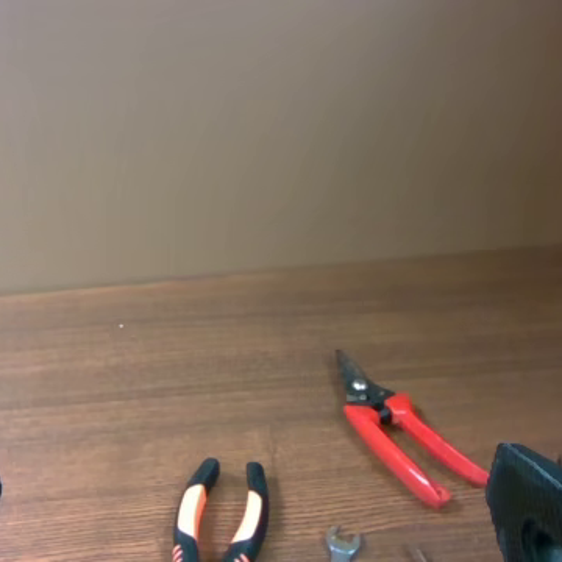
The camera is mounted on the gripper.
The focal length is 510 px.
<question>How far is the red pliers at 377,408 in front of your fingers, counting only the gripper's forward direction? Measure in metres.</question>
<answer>0.24m.</answer>
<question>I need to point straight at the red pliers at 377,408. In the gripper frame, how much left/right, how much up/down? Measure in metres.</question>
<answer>Right: 0.10m and down: 0.18m.</answer>
